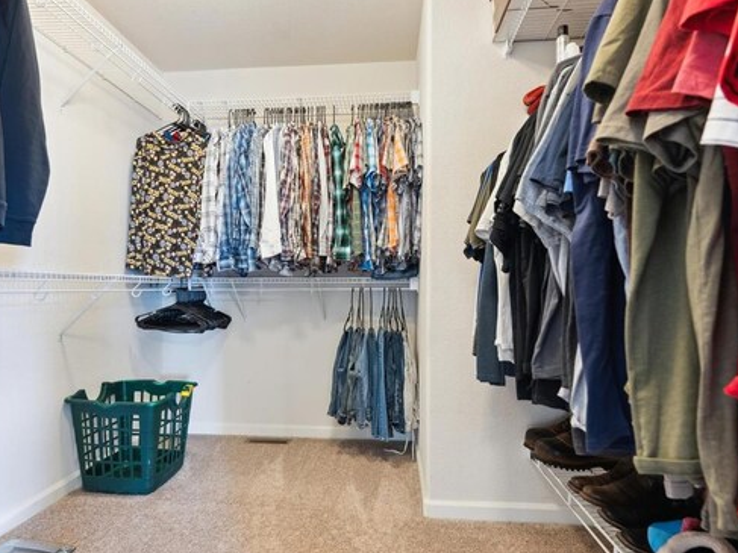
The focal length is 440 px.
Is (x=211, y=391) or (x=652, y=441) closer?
(x=652, y=441)

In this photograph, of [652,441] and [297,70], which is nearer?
[652,441]

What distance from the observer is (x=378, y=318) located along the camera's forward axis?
8.24 feet

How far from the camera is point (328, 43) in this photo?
2.42 meters

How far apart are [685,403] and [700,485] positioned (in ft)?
0.37

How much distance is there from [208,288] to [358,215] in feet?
3.52

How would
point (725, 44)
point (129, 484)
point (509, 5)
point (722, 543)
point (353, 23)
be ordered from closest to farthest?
point (725, 44) < point (722, 543) < point (509, 5) < point (129, 484) < point (353, 23)

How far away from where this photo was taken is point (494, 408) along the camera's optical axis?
63.5 inches

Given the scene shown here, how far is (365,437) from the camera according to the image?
2.47 meters

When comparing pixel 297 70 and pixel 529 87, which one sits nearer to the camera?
pixel 529 87

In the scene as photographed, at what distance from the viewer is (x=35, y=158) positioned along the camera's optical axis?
1182 millimetres

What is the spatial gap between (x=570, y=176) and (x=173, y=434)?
190cm

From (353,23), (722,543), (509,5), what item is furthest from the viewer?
(353,23)

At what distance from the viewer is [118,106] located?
2.17 meters

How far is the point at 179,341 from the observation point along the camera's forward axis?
2.57 meters

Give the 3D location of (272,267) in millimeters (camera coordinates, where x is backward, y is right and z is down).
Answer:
(-2128, -480, -41)

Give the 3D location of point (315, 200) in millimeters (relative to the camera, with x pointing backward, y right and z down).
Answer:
(-2113, -261, -359)

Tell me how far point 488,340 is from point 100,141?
1.95 m

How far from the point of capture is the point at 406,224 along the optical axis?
2078mm

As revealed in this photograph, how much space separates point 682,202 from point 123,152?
2.37 meters

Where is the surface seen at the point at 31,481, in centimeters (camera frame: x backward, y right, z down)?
(-155, -127, 77)

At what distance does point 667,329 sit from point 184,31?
2549mm

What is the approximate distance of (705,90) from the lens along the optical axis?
19.9 inches
